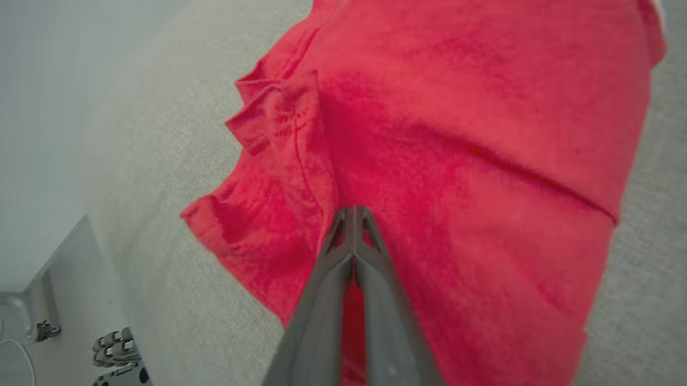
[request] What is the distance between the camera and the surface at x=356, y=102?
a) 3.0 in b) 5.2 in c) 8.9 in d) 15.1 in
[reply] b) 5.2 in
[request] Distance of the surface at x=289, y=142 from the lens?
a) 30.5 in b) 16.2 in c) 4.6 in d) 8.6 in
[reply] c) 4.6 in
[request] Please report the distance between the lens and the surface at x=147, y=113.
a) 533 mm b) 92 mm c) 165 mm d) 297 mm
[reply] d) 297 mm
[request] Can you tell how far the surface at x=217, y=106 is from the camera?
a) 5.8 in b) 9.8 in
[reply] b) 9.8 in
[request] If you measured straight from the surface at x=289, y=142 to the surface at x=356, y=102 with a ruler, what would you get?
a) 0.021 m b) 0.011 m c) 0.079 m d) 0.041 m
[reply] d) 0.041 m
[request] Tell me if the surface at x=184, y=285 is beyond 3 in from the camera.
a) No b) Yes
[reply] b) Yes
